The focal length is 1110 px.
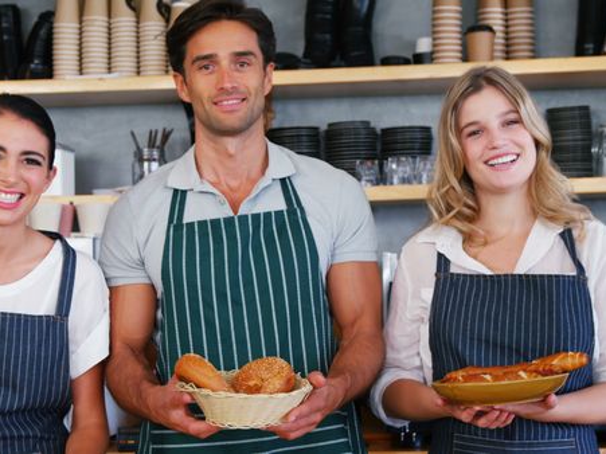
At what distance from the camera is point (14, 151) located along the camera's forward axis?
2082mm

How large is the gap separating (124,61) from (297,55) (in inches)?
26.4

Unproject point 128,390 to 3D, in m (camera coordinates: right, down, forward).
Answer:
(-0.32, 0.30, 2.06)

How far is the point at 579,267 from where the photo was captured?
7.11 ft

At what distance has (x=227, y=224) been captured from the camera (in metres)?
2.21

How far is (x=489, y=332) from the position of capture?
2198 mm

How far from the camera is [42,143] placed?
6.96 ft

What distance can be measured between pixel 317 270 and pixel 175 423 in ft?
1.55

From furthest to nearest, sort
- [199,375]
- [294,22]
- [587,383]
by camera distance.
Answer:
1. [294,22]
2. [587,383]
3. [199,375]

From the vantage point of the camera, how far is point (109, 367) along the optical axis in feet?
7.03

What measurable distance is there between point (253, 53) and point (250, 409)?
776 millimetres

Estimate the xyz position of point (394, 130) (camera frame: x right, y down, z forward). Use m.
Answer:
(0.31, -0.33, 3.81)

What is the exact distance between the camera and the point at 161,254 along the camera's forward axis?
7.21 feet

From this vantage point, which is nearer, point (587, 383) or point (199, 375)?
point (199, 375)

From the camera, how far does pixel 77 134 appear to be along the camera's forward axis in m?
4.29

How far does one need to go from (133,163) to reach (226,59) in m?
1.83

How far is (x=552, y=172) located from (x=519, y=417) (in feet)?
1.62

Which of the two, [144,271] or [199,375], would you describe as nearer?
[199,375]

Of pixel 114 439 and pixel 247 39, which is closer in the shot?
pixel 247 39

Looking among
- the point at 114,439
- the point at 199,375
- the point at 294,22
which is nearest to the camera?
the point at 199,375

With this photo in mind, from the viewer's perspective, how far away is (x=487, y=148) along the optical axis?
2186 mm

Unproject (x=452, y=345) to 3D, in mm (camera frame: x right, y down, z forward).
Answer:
(293, 234, 2200)

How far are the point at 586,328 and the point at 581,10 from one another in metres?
2.02
